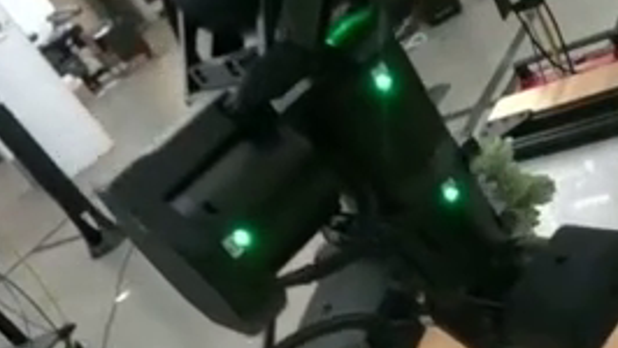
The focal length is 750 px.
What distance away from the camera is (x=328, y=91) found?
0.291m

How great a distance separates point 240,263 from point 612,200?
42.6 cm

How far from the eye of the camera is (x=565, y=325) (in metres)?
0.281

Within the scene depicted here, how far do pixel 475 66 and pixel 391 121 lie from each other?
327.5cm

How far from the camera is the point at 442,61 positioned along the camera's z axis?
3791mm

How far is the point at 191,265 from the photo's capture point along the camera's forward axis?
262mm

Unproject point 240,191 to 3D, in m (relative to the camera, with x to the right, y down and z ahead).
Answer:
(-0.022, 0.007, 0.275)

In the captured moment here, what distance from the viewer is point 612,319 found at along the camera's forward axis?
28.2 centimetres

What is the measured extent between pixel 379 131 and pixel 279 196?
4.7 centimetres

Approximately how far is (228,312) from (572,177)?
1.574ft

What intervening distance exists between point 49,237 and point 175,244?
5007 millimetres

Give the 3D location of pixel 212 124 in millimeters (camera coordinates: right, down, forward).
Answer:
(-32, -17, 282)

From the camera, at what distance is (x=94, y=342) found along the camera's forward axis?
11.448ft

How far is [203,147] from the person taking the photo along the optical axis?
278 millimetres

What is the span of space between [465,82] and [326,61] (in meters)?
3.134

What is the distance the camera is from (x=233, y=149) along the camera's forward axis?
0.931ft

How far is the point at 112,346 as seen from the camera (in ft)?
10.945

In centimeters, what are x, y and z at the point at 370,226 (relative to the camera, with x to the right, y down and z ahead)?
(2.5, 2.1, 30.8)
